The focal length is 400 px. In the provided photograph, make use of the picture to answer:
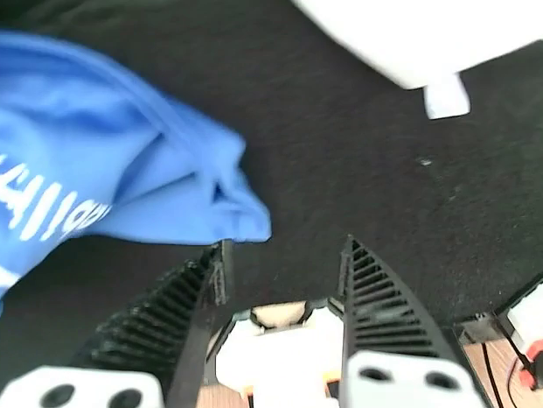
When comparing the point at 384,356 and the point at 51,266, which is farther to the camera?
the point at 51,266

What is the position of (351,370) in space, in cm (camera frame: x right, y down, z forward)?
(1.6, 3.2, 7.9)

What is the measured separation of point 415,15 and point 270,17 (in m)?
0.06

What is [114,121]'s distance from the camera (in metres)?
0.17

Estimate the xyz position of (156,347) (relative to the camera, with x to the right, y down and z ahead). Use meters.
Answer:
(-0.025, 0.031, 0.088)

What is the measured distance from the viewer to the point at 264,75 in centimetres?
18.9

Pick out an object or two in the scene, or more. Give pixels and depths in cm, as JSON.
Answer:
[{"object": "blue shirt", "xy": [100, 168], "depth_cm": 17.2}, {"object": "white shirt", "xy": [430, 38], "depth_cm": 16.7}]

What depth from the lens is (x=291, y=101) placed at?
0.652 ft

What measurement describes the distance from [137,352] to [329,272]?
203 mm

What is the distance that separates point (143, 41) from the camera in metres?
0.17

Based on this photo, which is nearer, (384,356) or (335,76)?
(384,356)

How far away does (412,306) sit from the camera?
0.323ft

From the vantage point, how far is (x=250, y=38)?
0.18 m

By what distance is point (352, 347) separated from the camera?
8.8 centimetres

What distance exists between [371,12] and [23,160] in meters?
0.15

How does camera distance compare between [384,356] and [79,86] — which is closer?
[384,356]

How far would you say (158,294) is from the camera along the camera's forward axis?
102 mm
